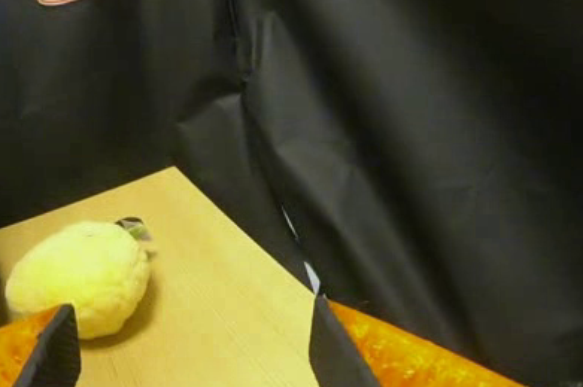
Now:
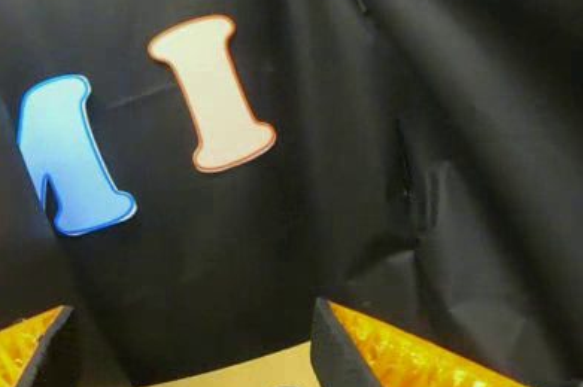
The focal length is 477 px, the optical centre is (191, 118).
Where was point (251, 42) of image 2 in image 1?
out of view
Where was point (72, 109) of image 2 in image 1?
out of view
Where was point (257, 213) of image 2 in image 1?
[92, 48]
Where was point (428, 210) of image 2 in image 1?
[254, 54]
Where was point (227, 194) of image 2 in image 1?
[66, 29]
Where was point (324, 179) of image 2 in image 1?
[155, 17]
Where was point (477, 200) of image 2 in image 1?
[298, 43]
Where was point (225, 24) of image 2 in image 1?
out of view
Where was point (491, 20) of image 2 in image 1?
out of view
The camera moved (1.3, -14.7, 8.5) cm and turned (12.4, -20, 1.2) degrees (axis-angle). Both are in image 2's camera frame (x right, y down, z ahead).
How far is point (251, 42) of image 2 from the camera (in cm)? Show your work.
In image 1: out of view, so can't triangulate
Depth by eye ≈ 89.6 cm
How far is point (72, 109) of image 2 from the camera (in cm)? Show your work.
In image 1: out of view, so can't triangulate
Depth by eye ≈ 75.5 cm
